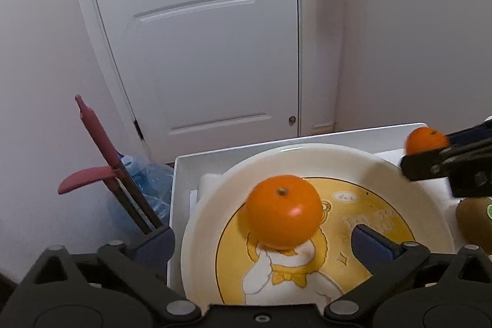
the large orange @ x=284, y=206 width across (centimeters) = 5.6
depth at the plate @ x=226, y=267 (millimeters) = 199
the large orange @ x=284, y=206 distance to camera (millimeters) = 189
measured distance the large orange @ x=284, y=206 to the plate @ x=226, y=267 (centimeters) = 6.6
